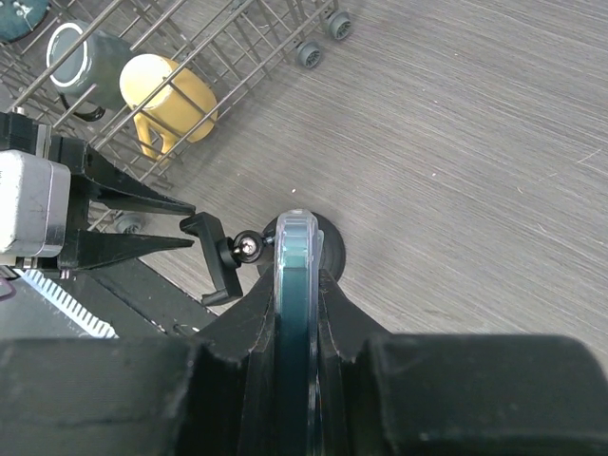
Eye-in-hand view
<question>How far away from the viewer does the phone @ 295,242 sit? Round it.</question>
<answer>10 cm</answer>
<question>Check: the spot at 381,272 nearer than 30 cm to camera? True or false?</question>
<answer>False</answer>
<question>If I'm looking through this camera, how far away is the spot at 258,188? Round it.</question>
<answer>49 cm</answer>
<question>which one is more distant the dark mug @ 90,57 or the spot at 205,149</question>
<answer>The spot at 205,149</answer>
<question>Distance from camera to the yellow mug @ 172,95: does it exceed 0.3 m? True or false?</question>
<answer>True</answer>
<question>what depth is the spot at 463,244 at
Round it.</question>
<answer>43 cm</answer>
